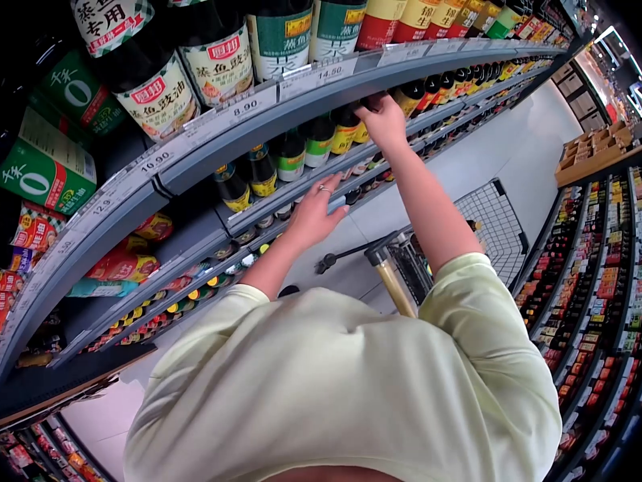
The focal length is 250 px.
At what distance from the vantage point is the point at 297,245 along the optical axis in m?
0.399

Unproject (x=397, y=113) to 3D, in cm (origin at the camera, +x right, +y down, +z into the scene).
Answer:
(12.1, -19.8, 33.2)

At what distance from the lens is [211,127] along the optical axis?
0.201 metres

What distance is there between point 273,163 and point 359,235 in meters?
1.075

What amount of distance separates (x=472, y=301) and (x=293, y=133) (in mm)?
368

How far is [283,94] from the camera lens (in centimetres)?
22.0

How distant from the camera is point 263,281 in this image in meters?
0.369

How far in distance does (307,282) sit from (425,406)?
4.042 ft

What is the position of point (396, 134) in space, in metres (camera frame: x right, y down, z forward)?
(0.113, -0.158, 0.330)

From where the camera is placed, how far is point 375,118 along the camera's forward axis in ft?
1.101

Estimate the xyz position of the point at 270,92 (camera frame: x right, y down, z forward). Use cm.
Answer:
(-4.8, -14.4, 20.3)

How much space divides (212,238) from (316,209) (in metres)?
0.256

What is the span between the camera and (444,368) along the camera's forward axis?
0.181 m

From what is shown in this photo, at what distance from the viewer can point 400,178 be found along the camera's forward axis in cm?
33.8

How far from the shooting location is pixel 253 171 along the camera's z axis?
1.373 ft

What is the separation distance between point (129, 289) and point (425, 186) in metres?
0.630

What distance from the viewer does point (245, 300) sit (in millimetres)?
338
